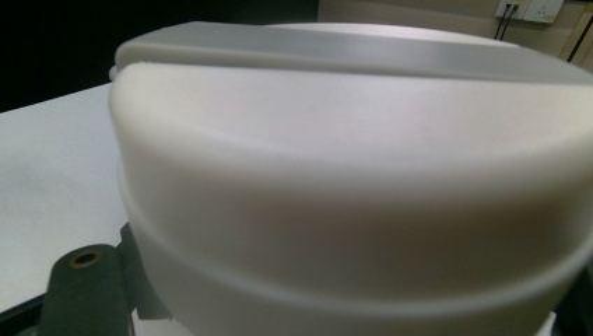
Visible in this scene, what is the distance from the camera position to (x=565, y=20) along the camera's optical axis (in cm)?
99.0

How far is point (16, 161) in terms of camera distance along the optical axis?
26.8 cm

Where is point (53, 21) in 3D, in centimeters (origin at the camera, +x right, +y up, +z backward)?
(-45.9, 27.7, -57.3)

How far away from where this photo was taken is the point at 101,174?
0.838 feet

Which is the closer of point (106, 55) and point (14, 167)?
point (14, 167)

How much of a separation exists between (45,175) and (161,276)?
0.842 feet

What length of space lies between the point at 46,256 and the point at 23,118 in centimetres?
23.0

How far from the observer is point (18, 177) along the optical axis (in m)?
0.25

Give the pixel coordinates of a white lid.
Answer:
(350, 174)

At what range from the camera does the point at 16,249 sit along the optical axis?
194 millimetres

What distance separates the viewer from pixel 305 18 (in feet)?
3.48

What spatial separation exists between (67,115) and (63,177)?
124mm

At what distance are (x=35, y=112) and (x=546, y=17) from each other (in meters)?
1.39

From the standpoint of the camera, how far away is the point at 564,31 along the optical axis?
100.1 cm

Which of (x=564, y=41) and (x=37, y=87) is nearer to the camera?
(x=37, y=87)

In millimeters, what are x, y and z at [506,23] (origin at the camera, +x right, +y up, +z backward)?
(752, 515, -1074)

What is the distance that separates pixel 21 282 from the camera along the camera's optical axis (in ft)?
0.58

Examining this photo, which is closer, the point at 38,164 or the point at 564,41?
the point at 38,164
